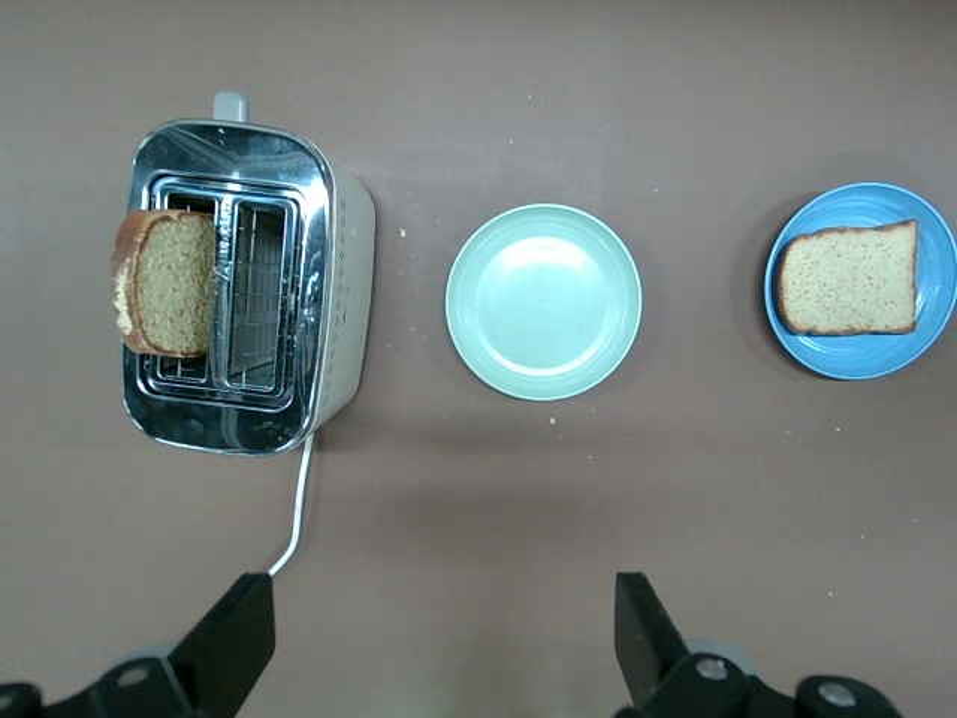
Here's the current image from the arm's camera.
### Tell me how to nudge the arm so it's aiming right at the bread slice located at (165, 253). (Unit: mm) Roughly is fine. Reply in plain English.
The gripper is lined up with the bread slice located at (165, 253) once it moves 211 millimeters left and 119 millimeters up.

### How much reach is still needed along the approach axis to get level with the bread slice located at (165, 253) in mm? Roughly is fine. Reply in plain English.
Depth-wise, along the approach, the bread slice located at (165, 253) lies in front of the fingers by 247 millimeters.

